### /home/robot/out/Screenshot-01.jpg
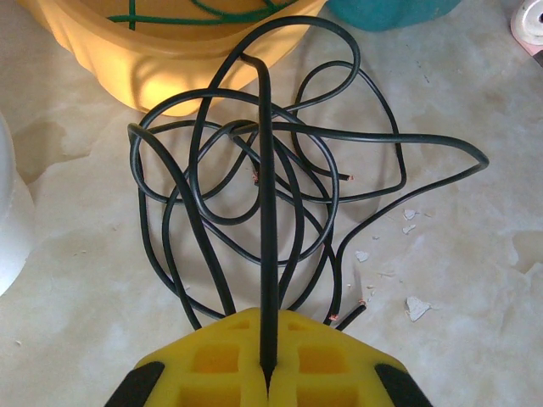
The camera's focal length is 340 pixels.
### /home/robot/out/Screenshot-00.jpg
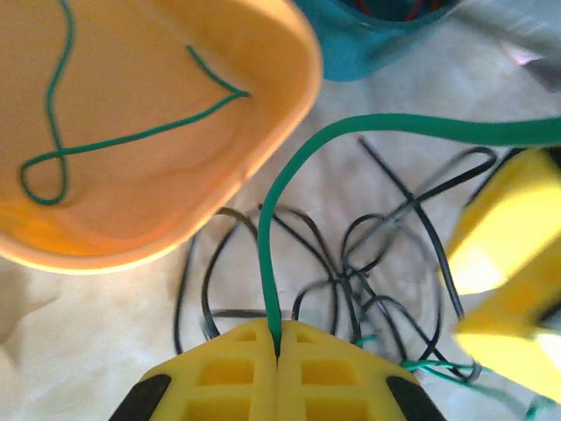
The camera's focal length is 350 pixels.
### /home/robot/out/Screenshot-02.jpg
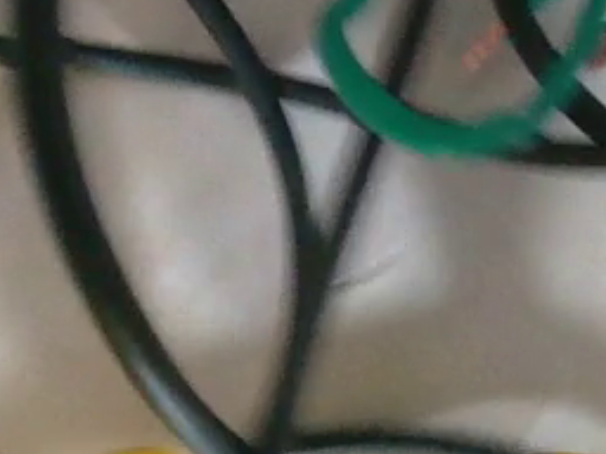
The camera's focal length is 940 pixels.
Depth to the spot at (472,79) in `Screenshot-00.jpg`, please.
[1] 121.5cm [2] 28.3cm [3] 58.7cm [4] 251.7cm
[2] 28.3cm
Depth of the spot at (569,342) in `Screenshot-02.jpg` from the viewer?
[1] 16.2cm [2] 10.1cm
[2] 10.1cm
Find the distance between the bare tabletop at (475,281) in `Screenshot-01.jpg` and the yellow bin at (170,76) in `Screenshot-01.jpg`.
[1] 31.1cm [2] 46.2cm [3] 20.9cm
[3] 20.9cm
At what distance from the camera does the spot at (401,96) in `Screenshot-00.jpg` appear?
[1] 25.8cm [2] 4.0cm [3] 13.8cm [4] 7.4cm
[1] 25.8cm
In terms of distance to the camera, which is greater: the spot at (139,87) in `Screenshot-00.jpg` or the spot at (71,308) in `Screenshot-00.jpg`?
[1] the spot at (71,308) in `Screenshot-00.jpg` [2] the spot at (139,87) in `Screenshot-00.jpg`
[2] the spot at (139,87) in `Screenshot-00.jpg`
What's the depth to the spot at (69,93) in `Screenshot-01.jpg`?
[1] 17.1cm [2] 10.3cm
[1] 17.1cm
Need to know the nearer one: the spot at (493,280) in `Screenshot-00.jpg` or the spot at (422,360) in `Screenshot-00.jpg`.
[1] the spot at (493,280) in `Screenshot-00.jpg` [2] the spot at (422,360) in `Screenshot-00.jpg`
[1] the spot at (493,280) in `Screenshot-00.jpg`
